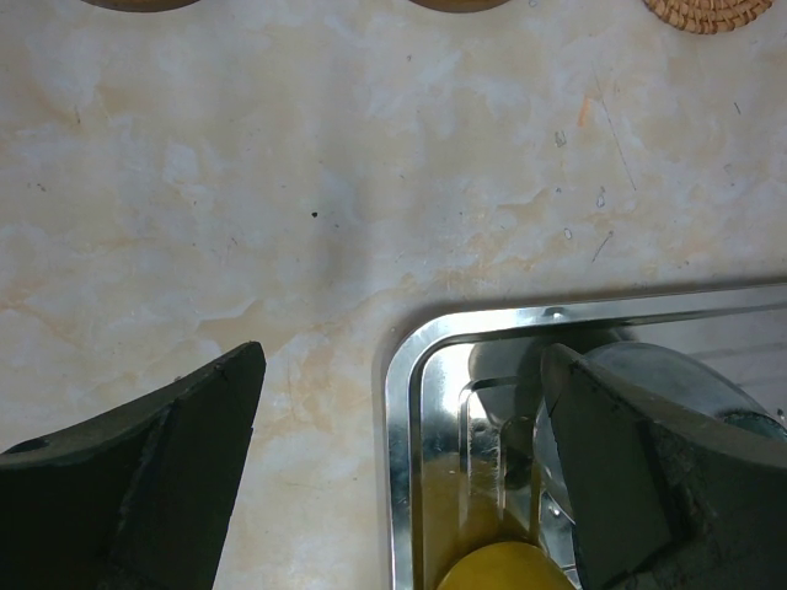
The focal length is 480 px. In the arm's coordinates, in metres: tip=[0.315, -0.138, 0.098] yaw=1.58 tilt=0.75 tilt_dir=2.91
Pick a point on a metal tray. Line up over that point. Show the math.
Metal tray: pixel (462, 381)
Going straight down, the gripper lands at: (367, 311)
Offset right in the image ≈ 0.050 m
Offset up in the image ≈ -0.039 m
Image right, in the arm's axes = (cos(yaw), sin(yaw)) = (cos(1.58), sin(1.58)) = (-0.009, 1.000)
Image up, in the arm's axes = (-sin(yaw), cos(yaw)) = (-1.000, -0.009)
Move = offset right × image right + offset up × image up = 0.050 × (-0.009, 1.000) + (-0.039) × (-1.000, -0.009) = (0.039, 0.050) m
Target = tip + move = (0.315, -0.138) + (0.039, 0.050) = (0.354, -0.088) m
Length of the move = √(0.039² + 0.050²) = 0.063 m
Lined up to begin with (within 0.02 m)? 0.063 ≥ 0.02, so no
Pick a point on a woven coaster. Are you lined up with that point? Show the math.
Woven coaster: pixel (706, 17)
Going straight down, the gripper lands at: (367, 311)
Offset right in the image ≈ 0.170 m
Offset up in the image ≈ 0.140 m
Image right, in the arm's axes = (cos(yaw), sin(yaw)) = (cos(1.58), sin(1.58)) = (-0.009, 1.000)
Image up, in the arm's axes = (-sin(yaw), cos(yaw)) = (-1.000, -0.009)
Move = offset right × image right + offset up × image up = 0.170 × (-0.009, 1.000) + 0.140 × (-1.000, -0.009) = (-0.142, 0.169) m
Target = tip + move = (0.315, -0.138) + (-0.142, 0.169) = (0.173, 0.031) m
Length of the move = √((-0.142)² + 0.169²) = 0.221 m
Lined up (within 0.02 m)? 0.221 ≥ 0.02, so no
